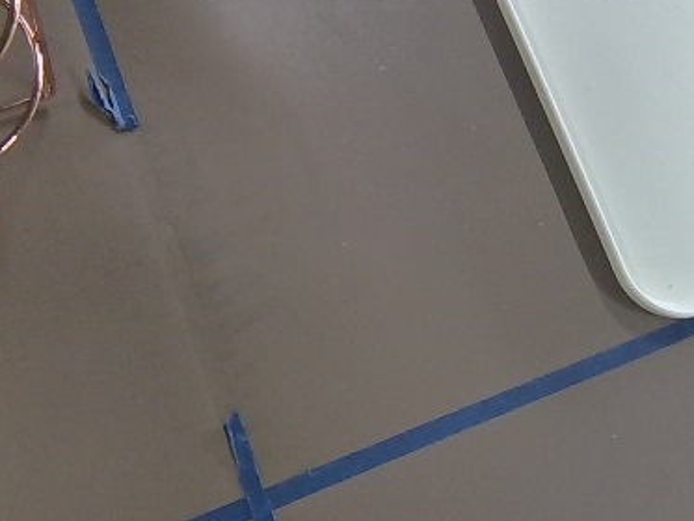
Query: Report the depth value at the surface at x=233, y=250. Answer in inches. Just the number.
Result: 15.5
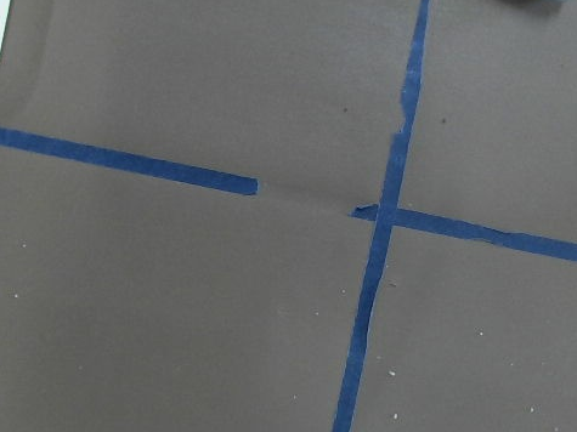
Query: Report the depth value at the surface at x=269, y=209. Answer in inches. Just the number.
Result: 12.2
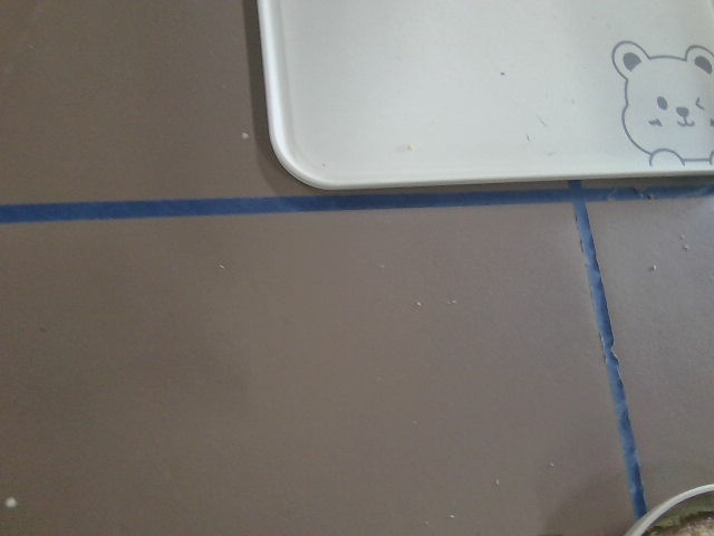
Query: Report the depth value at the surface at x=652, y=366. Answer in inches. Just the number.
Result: 12.9
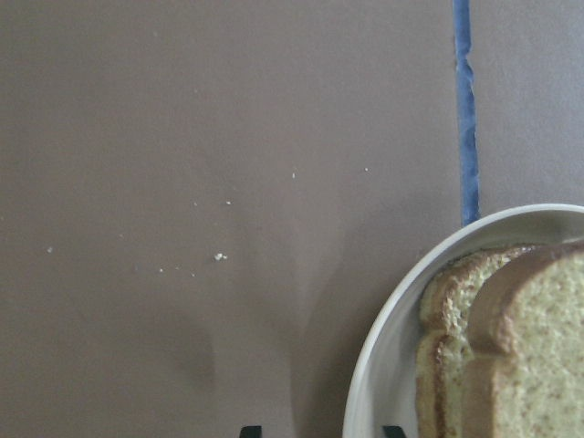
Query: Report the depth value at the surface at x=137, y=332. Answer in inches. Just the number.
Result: 6.9
